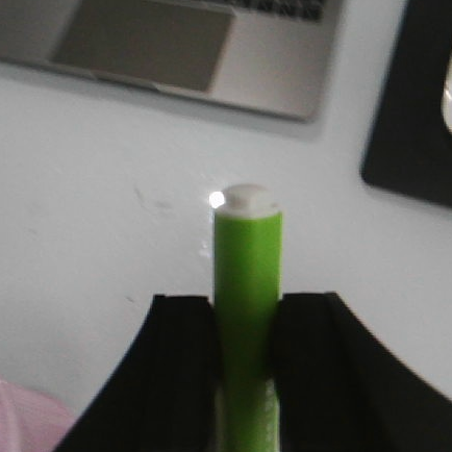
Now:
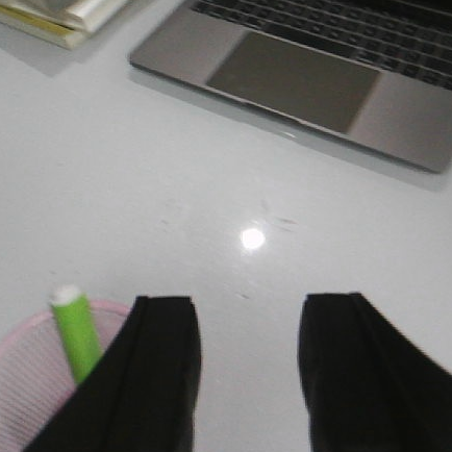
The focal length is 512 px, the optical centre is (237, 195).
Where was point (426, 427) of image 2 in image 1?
on the gripper
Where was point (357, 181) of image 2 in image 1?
[227, 143]
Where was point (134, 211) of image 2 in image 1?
out of view
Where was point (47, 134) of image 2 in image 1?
out of view
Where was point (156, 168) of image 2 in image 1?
[8, 170]
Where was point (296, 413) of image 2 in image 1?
hidden
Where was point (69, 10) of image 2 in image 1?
out of view
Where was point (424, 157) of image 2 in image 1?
[290, 104]
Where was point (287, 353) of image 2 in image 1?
hidden
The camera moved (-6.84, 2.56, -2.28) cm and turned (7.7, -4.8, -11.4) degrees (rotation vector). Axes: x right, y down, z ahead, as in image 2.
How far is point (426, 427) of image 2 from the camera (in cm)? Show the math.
In image 1: it moves with the camera, so can't triangulate
Depth by eye ≈ 6.8 cm
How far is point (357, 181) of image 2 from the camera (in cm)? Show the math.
In image 1: (227, 143)
Lens distortion: small
With the camera's turn undone = (227, 143) rotated by (-7.7, 4.8, 11.4) degrees = (273, 215)
Disparity in x = 273 − 357 = -84 px
Pixels from centre = 273 − 237 = 36 px
Depth = (focal length × move right − pixels from centre × move ahead) ÷ disparity = (512 × (-6.84) − 36 × (-2.28)) ÷ (-84) = (-3502.08 − (-82.08)) ÷ (-84) = -3420 ÷ (-84) = 40.7 cm
